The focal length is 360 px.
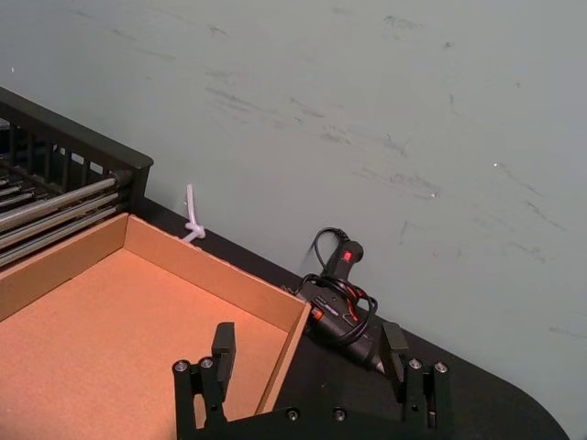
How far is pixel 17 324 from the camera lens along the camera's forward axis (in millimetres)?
252

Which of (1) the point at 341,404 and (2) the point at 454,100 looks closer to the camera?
(1) the point at 341,404

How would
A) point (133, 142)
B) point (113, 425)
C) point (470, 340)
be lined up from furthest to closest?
point (133, 142) > point (470, 340) > point (113, 425)

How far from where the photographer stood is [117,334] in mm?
274

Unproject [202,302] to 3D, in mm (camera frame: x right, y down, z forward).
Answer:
(-87, 71, 337)

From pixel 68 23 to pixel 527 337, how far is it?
2.085 feet

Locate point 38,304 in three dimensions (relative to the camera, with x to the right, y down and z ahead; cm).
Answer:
(-19.5, 6.0, 27.1)

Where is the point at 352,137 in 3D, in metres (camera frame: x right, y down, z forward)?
(0.058, -0.090, 0.366)

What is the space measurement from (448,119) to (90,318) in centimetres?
35.1

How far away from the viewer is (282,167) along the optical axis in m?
0.399

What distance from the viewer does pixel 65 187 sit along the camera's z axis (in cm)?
37.2

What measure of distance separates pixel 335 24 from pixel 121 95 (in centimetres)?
26.9

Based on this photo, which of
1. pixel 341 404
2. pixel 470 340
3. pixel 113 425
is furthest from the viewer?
pixel 470 340

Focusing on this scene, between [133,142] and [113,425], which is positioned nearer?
[113,425]

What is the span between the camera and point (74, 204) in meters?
0.301

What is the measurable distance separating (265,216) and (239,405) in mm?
218

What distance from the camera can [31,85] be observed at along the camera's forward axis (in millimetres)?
475

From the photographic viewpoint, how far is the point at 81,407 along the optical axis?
0.724 ft

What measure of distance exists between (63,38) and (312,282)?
16.52 inches

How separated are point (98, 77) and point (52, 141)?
0.430 ft

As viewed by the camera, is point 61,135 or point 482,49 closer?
point 482,49

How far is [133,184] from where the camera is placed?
340 mm

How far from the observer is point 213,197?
440mm
